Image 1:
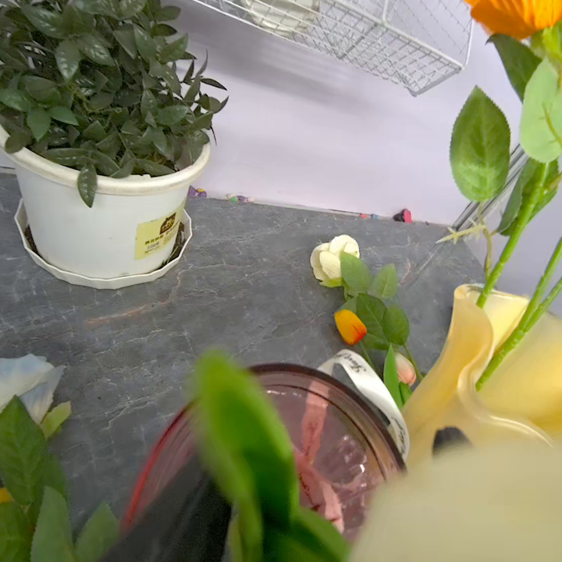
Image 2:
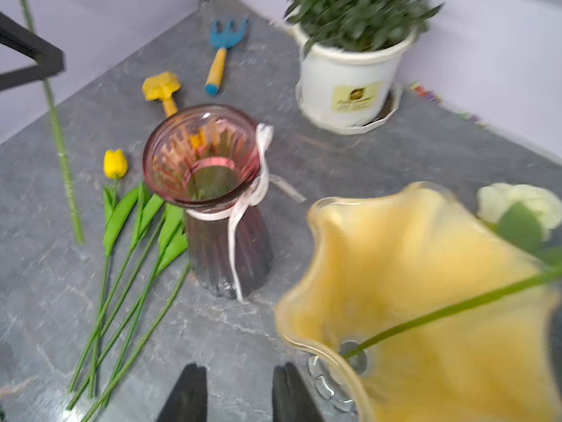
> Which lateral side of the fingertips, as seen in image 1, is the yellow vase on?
Right
